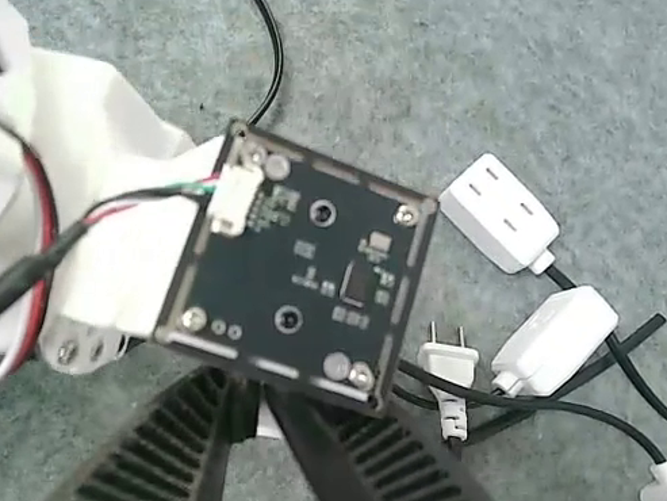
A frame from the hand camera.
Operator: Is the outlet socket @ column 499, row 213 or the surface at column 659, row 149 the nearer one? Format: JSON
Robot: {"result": "outlet socket @ column 499, row 213"}
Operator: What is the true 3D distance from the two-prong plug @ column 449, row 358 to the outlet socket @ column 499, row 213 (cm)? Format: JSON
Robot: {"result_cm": 6.8}
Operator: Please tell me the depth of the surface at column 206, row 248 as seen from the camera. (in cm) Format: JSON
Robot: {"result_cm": 9.2}
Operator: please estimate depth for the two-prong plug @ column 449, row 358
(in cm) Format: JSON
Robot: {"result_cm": 24.8}
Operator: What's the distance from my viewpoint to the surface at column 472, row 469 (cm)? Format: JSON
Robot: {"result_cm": 24.9}
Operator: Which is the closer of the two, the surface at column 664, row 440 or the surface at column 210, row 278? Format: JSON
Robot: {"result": "surface at column 210, row 278"}
